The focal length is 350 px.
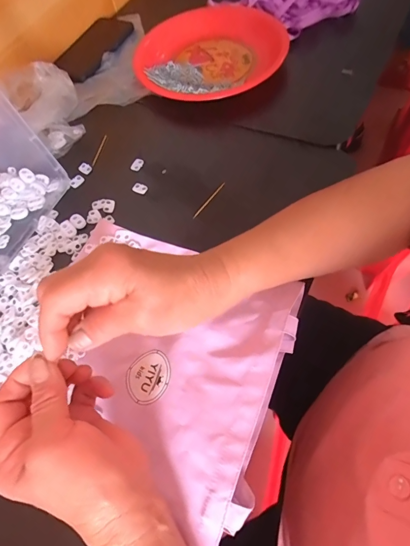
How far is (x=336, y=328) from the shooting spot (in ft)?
1.83

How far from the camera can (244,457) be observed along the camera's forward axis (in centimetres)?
26.5

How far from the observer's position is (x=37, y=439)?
0.21 meters

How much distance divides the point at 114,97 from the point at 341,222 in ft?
1.34

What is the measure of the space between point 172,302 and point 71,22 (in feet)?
1.94

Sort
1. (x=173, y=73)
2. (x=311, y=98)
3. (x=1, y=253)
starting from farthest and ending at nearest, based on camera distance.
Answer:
(x=311, y=98), (x=173, y=73), (x=1, y=253)

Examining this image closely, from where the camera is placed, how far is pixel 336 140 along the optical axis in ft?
2.26

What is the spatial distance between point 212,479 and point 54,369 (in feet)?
0.46

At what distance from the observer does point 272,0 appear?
554 millimetres

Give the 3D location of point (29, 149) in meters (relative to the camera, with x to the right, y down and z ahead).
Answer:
(-0.206, -0.146, 0.411)

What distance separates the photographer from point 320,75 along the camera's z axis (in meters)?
0.59

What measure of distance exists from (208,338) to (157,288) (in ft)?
0.37

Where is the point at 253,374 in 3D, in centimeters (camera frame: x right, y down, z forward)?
(4.1, 8.5, 29.3)

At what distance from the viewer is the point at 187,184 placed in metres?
0.44

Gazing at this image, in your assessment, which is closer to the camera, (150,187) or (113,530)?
(113,530)

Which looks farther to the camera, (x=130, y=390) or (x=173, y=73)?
(x=173, y=73)

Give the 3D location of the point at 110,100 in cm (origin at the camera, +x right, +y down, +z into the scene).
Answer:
(-14.3, -26.2, 53.0)

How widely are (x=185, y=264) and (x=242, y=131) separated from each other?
302 millimetres

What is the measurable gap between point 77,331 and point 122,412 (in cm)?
10.9

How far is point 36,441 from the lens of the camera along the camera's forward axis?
209mm

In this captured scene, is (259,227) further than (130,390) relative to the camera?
No

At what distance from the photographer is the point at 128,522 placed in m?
0.21

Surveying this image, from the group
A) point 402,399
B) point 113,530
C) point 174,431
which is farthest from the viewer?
point 174,431
